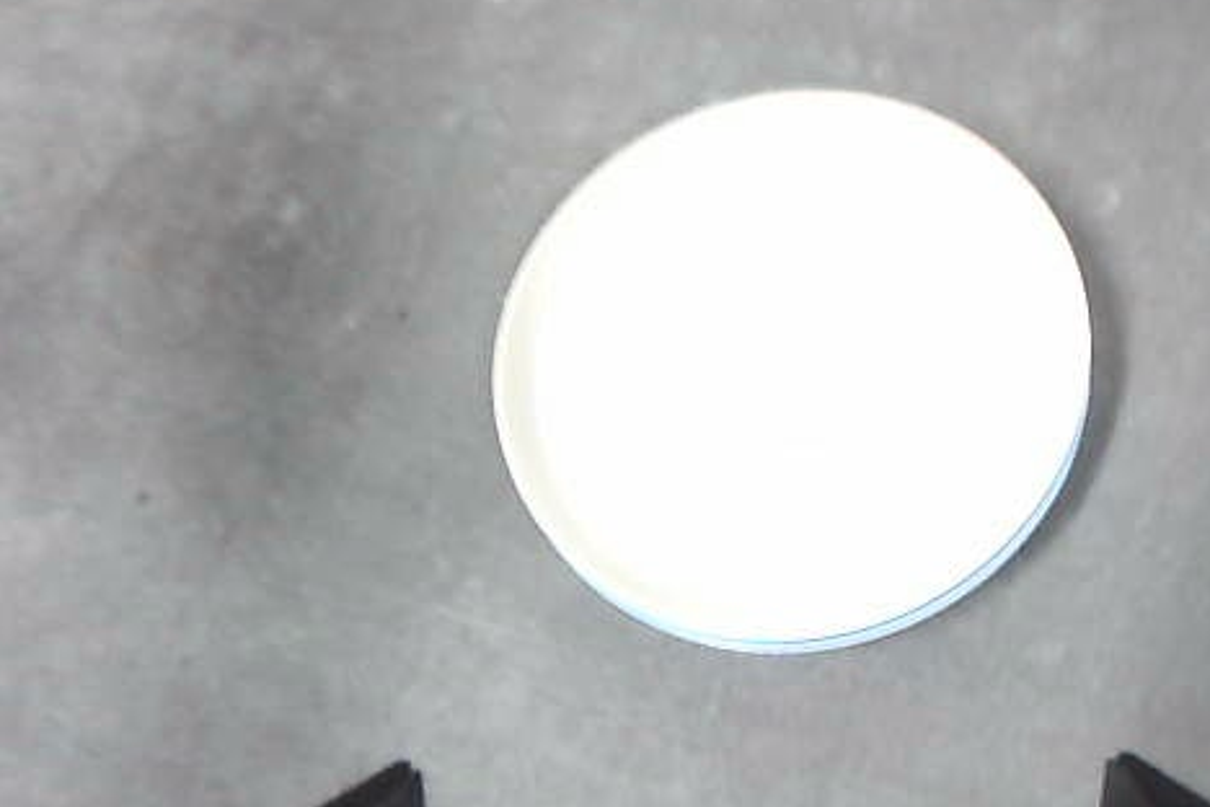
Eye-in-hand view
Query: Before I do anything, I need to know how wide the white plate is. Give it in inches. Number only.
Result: 8.2
